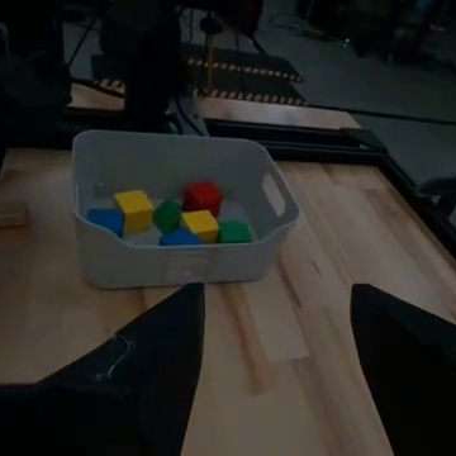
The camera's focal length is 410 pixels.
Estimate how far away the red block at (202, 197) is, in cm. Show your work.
True span ≈ 4.0 cm
Edge pixels: (184, 194), (221, 201)
Span in the image = √((221 - 184)² + (201 - 194)²) = 38 px
Depth = focal length · true span / span in the image = 410 · 4.0 / 38 = 43.2 cm
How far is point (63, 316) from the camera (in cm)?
32.9
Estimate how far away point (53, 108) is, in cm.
30.1
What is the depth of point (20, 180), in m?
0.435
